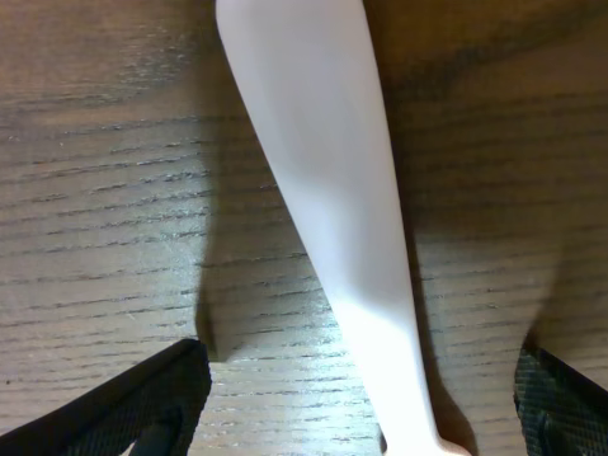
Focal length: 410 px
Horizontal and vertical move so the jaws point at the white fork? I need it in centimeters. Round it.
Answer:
Correction is 1 cm left and 7 cm up.
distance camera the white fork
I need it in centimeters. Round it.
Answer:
6 cm or so.
